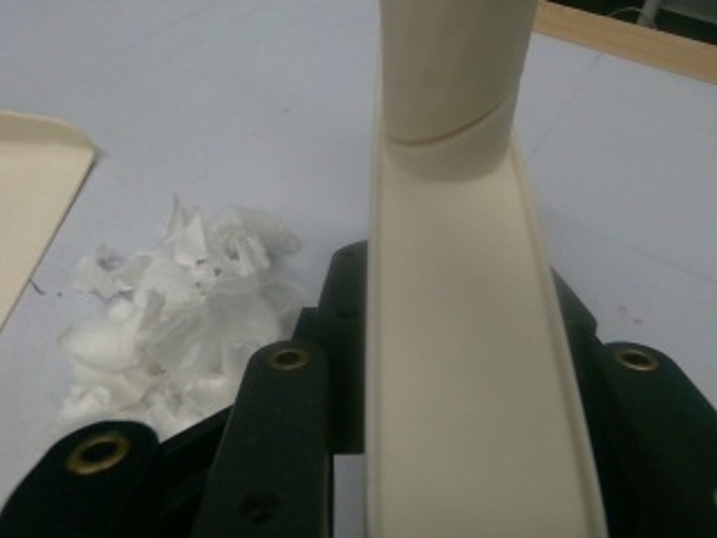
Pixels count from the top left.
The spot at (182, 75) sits 27.6 centimetres from the camera.
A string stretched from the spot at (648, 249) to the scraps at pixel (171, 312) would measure 17.5 centimetres.
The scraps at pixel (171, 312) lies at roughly 13.4 centimetres from the camera.
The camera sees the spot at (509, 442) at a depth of 6.4 centimetres.
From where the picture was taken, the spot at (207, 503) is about 5.1 centimetres away.
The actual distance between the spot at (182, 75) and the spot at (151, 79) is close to 1.6 centimetres.
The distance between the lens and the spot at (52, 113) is 25.4 centimetres.
